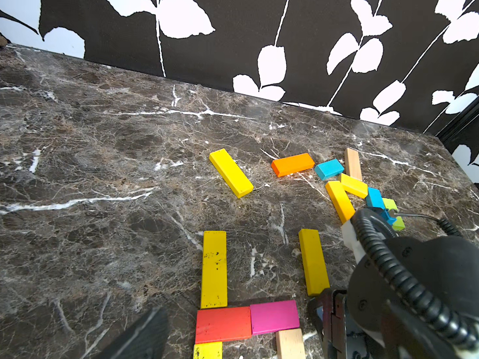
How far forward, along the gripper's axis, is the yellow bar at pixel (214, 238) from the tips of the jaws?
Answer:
17.3 centimetres.
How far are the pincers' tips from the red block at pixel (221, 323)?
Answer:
18.0 centimetres.
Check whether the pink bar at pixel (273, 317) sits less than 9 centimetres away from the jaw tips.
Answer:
Nope.
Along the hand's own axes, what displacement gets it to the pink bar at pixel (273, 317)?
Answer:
0.3 centimetres right / 15.8 centimetres down / 10.7 centimetres forward.
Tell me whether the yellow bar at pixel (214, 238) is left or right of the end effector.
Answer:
Left.
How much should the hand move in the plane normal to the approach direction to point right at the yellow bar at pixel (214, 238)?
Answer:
7.5 centimetres left / 9.9 centimetres down.
